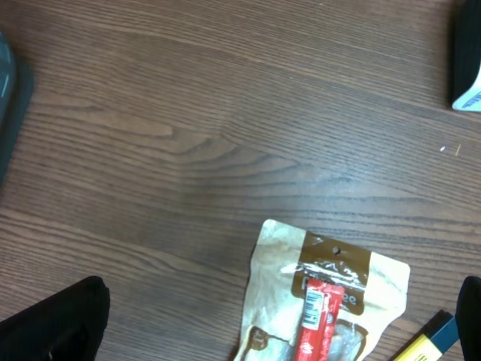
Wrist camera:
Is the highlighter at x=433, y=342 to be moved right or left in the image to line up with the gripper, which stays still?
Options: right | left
left
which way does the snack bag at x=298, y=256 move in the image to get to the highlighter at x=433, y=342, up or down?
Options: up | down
down
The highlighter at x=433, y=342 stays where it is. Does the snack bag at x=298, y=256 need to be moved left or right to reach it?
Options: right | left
right
